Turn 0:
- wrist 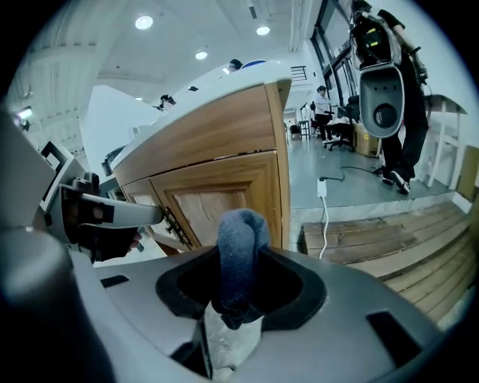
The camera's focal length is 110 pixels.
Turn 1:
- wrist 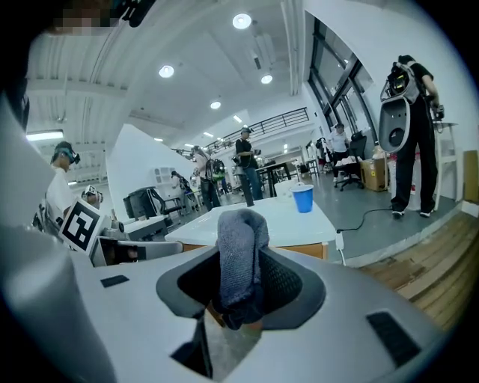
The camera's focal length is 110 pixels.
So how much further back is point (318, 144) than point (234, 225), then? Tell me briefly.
Looks like 147.0 in.
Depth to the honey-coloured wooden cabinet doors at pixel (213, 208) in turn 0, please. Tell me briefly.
It's about 8.2 in away.
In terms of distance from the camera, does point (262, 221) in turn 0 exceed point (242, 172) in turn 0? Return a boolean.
false
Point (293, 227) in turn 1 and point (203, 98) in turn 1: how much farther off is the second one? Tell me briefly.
152.4 in more distance.
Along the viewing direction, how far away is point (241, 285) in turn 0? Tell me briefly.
About 3.3 in from the camera.
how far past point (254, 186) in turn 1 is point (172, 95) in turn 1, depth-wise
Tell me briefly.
The gap is 52.1 in.
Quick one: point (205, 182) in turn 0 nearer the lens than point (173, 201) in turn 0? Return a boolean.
true
